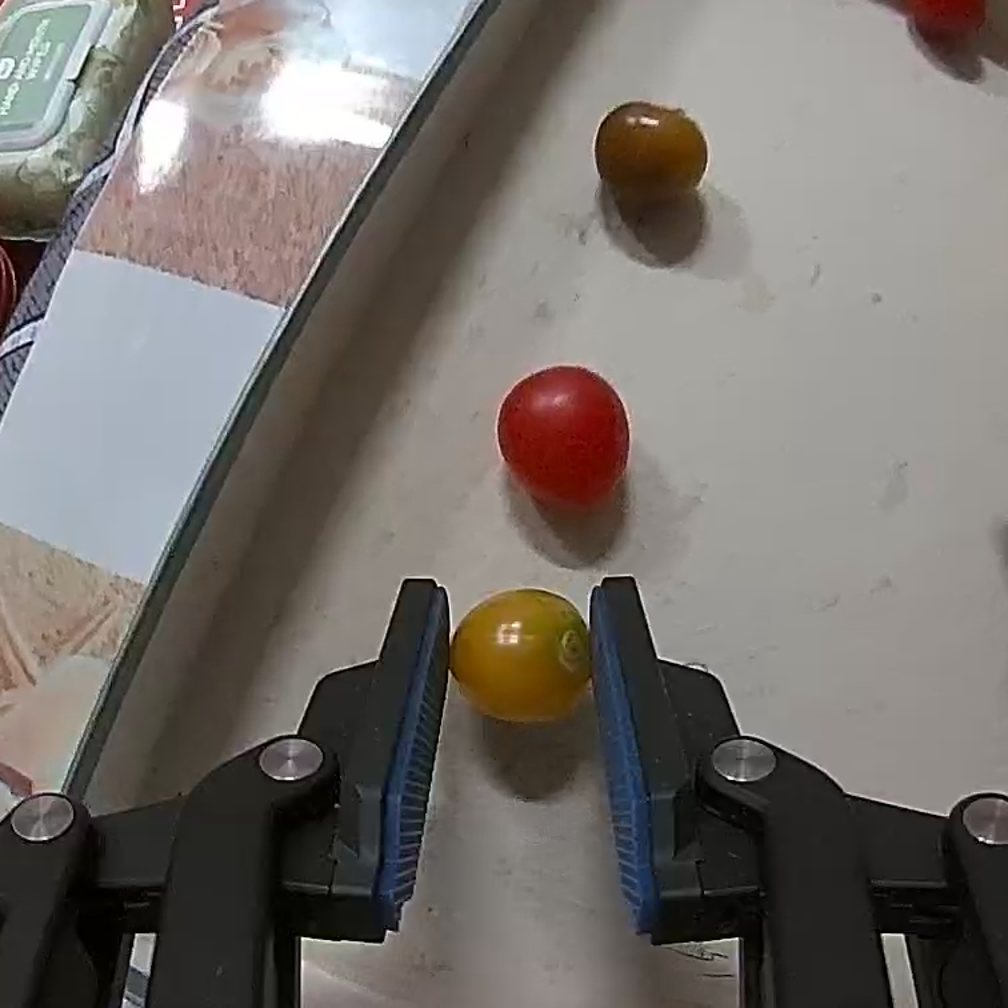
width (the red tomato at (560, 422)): 0.022 m
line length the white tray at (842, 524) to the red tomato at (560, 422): 0.062 m
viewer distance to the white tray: 0.150 m
